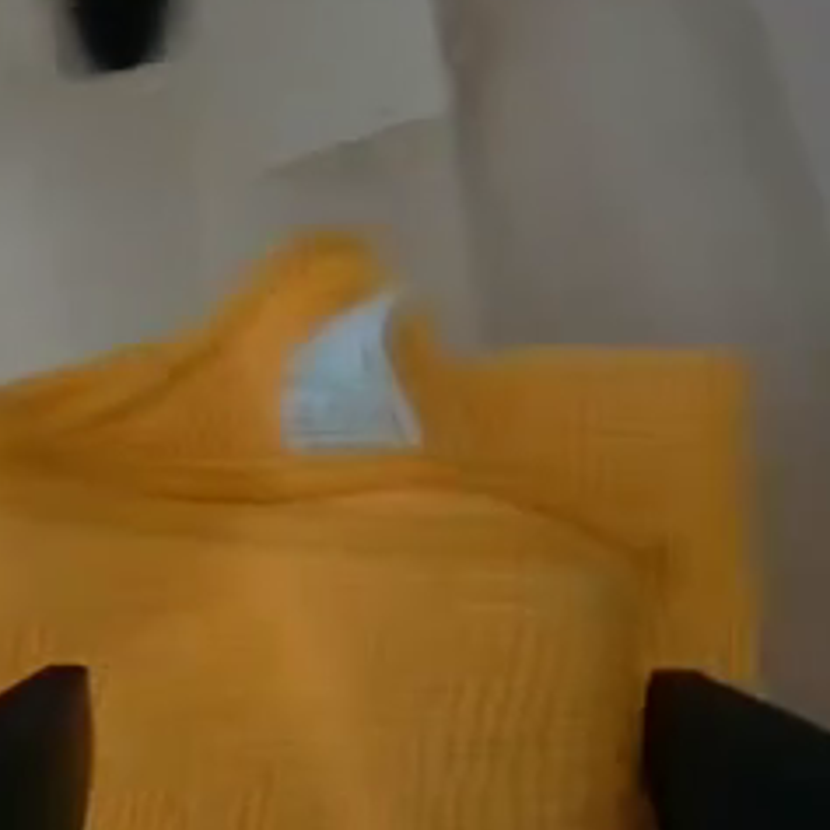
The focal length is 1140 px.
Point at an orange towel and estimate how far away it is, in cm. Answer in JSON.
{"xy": [369, 548], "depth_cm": 13.0}
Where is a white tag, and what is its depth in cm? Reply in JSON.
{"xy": [344, 397], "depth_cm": 13.9}
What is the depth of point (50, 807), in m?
0.09
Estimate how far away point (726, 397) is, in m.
0.14
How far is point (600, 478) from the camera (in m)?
0.13
